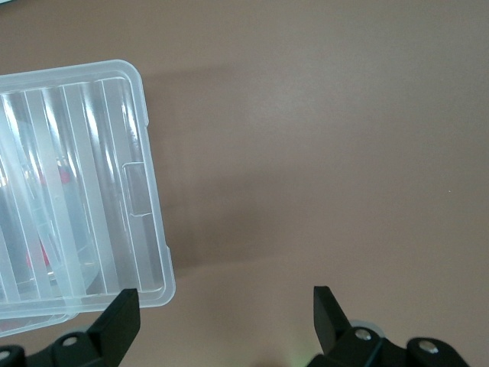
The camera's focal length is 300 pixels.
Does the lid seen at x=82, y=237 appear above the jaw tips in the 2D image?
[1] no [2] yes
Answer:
2
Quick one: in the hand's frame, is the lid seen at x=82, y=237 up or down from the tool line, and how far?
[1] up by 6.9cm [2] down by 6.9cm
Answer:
2
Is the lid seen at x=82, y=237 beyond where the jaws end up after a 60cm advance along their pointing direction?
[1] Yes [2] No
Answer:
2
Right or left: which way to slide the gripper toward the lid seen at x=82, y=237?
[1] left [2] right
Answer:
1
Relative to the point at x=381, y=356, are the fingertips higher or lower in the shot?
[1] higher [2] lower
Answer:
1
